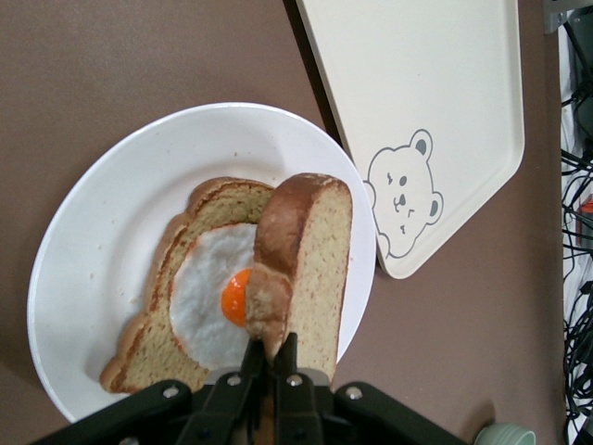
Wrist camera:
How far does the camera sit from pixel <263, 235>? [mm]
around 143 mm

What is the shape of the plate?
Round

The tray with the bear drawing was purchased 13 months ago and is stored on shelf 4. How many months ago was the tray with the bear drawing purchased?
The tray was purchased 13 months ago.

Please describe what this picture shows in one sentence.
A dark gripper is positioned over a white plate holding two slices of bread and a fried egg, beside a pale tray decorated with a winking bear on a brown surface.

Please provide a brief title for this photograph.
Robotic Gripper Assembling an Egg Sandwich

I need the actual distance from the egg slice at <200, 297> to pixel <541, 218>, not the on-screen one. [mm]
around 554 mm

